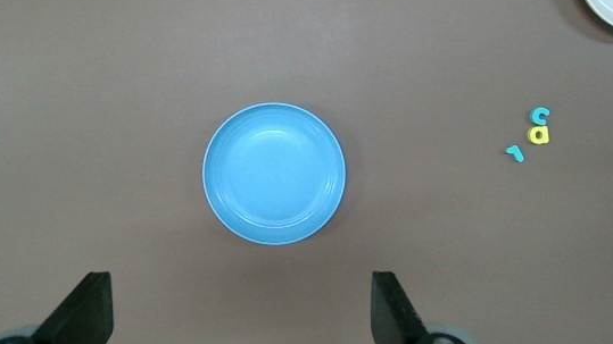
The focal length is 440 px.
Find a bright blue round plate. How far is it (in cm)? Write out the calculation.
Pixel: (273, 173)
Opposite edges: (224, 123), (324, 224)
Size in pixels = sqrt((324 - 224)**2 + (224 - 123)**2) = 142 px
True size ~ 19.6 cm
Distance = focal length * true size / size in pixels = 440 * 19.6 / 142 = 60.7 cm
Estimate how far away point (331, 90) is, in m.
0.627
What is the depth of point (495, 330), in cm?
61.9
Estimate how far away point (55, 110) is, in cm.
64.4
